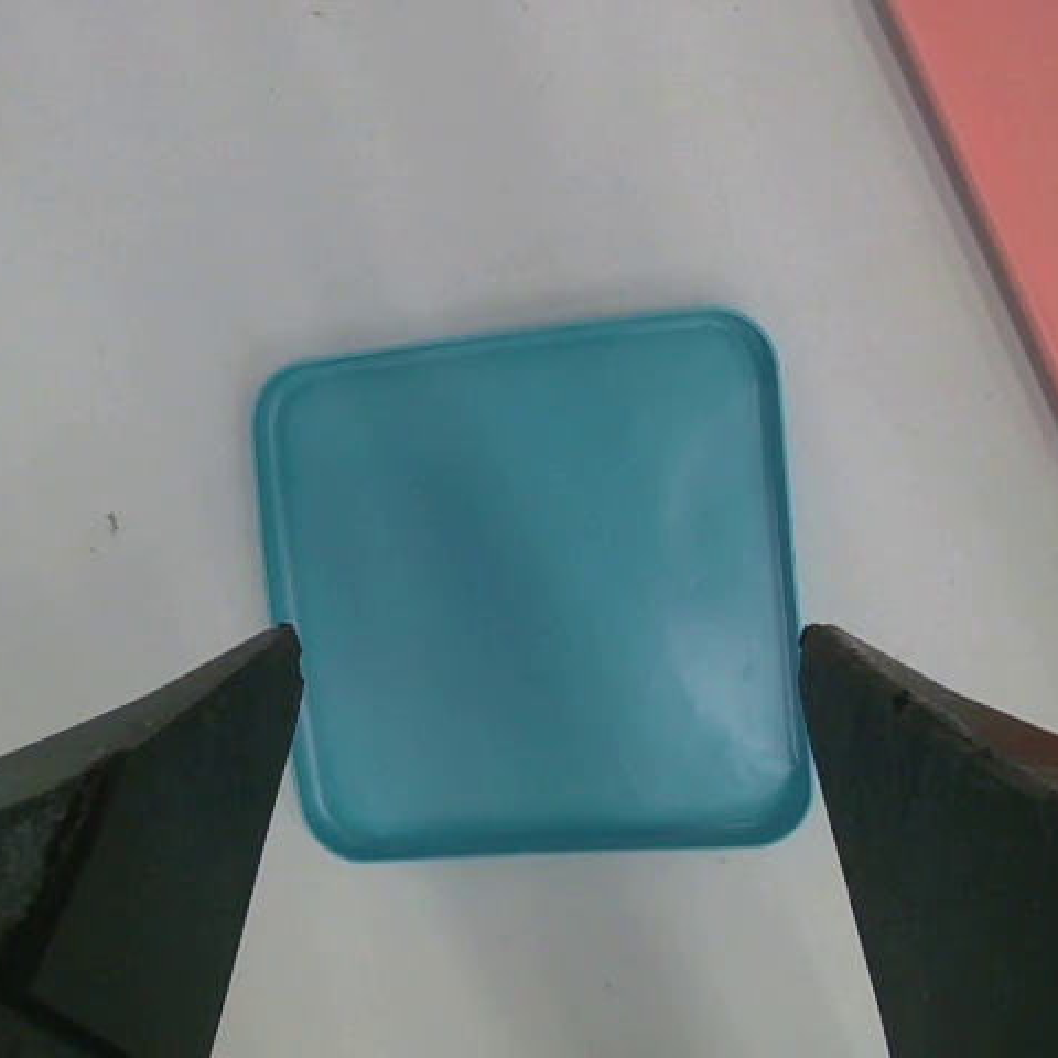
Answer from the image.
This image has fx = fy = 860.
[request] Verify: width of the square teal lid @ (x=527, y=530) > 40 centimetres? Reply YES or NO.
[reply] NO
